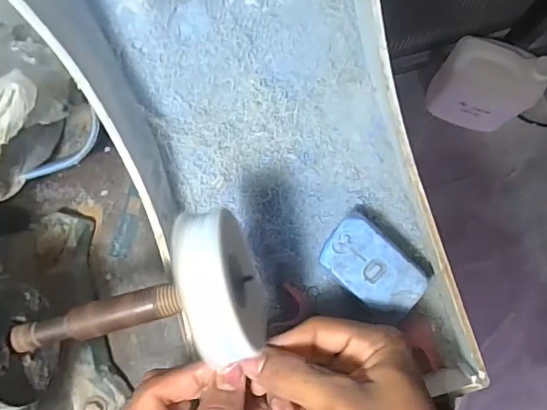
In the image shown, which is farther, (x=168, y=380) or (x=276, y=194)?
(x=276, y=194)

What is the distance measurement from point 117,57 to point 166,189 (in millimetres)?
100

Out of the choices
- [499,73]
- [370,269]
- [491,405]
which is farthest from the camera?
[491,405]

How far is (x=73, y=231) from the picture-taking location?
0.394 m

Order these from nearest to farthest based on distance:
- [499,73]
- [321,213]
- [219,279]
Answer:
1. [219,279]
2. [321,213]
3. [499,73]

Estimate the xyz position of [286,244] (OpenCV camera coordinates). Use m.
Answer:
(0.012, 0.031, 0.379)

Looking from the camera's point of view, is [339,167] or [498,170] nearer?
[339,167]

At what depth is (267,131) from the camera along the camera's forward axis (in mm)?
386

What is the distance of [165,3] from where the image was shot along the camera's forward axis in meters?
0.345

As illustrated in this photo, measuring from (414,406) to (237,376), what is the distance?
0.323 feet

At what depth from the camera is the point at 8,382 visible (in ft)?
0.880

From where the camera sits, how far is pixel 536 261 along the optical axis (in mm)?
1051

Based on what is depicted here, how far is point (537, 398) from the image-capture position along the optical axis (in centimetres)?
105.0

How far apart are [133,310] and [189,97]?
0.180 metres

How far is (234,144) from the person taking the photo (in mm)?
389

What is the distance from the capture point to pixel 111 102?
0.329 m

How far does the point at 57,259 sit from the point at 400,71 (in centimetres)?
90.8

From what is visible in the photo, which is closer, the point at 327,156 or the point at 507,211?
the point at 327,156

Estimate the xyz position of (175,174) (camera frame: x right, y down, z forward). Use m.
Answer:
(-0.076, -0.024, 0.398)

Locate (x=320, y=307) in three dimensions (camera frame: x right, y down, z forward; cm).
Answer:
(3.9, 8.1, 38.1)

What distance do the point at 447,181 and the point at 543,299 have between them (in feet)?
1.164

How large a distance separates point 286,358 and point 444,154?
93.1 centimetres

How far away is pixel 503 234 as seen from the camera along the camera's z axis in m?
1.068
